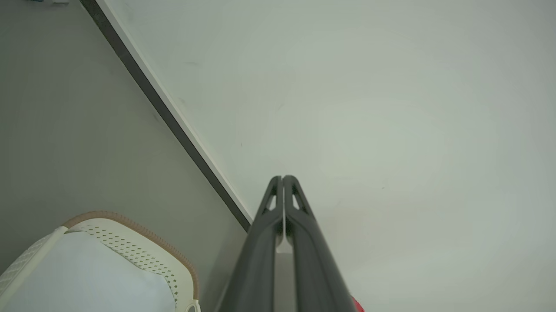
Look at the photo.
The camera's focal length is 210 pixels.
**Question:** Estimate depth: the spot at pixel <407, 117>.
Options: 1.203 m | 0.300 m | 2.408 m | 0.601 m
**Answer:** 0.601 m

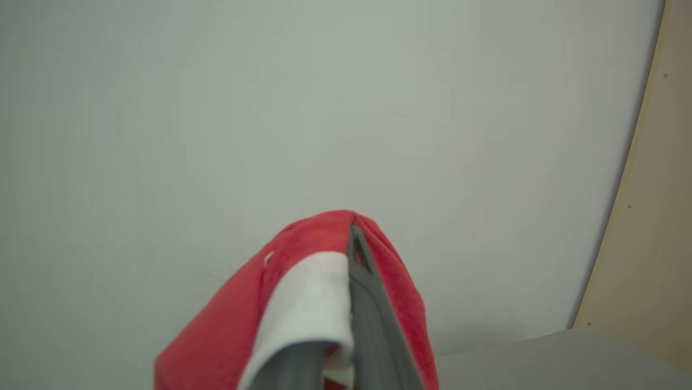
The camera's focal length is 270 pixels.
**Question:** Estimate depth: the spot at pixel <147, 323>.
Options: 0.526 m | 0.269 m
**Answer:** 0.526 m

